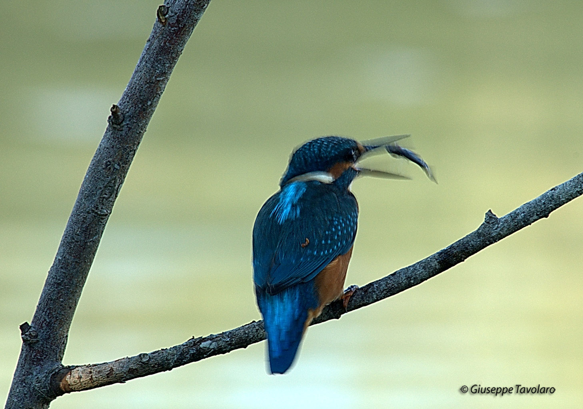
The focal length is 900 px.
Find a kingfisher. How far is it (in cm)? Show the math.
Pixel: (310, 237)
Endpoints: (270, 371), (349, 139)
Span in the image = sqrt((349 - 270)^2 + (371 - 139)^2) = 245 px
True span ≈ 13.5 cm
Depth = focal length * true span / span in the image = 900 * 13.5 / 245 = 49.6 cm
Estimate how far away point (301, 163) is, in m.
0.54
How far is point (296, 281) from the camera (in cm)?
47.3
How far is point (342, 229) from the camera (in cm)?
50.5
